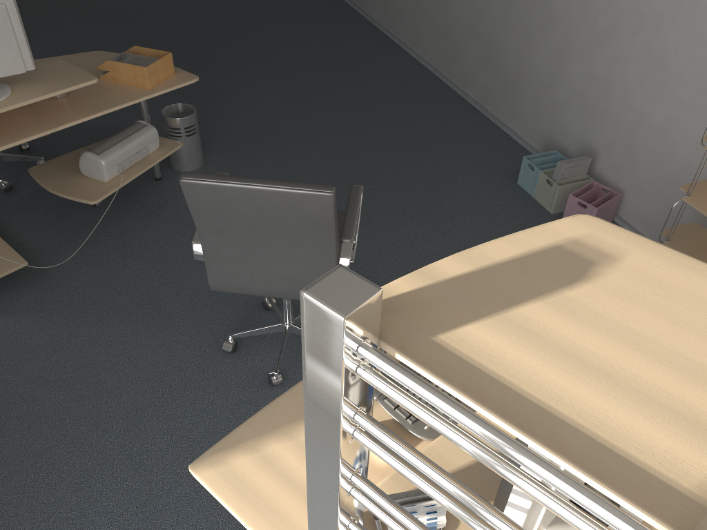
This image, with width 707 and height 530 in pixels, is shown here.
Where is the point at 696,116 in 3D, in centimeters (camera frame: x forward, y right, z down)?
(299, 168, -73)

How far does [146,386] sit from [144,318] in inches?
16.5

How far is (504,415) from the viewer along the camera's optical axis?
719 mm

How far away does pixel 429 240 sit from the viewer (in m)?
3.42

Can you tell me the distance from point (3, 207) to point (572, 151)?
3.44 metres

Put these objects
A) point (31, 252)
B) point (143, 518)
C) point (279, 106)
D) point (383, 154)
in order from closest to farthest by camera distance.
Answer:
point (143, 518) < point (31, 252) < point (383, 154) < point (279, 106)

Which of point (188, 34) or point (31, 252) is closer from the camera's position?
point (31, 252)

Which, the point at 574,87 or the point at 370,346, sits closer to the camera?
the point at 370,346

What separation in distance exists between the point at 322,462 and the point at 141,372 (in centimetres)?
191

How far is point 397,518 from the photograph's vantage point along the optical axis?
913 millimetres

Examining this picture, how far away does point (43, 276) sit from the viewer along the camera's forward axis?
309cm

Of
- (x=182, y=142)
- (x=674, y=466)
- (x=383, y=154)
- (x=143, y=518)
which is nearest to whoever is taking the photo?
(x=674, y=466)

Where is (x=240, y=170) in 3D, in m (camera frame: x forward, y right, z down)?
(3.93, -0.72, -0.60)

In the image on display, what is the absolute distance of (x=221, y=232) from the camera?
6.87ft

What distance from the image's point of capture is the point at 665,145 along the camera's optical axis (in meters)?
3.20

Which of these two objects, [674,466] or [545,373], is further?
[545,373]

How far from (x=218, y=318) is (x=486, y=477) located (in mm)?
1849

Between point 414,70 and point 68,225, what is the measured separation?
3182 millimetres

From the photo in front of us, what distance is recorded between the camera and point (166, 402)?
251cm

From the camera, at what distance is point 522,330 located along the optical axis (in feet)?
2.71

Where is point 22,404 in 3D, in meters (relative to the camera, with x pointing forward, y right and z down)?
(2.49, -1.34, 0.57)

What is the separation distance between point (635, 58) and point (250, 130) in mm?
2494

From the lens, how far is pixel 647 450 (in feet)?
2.25
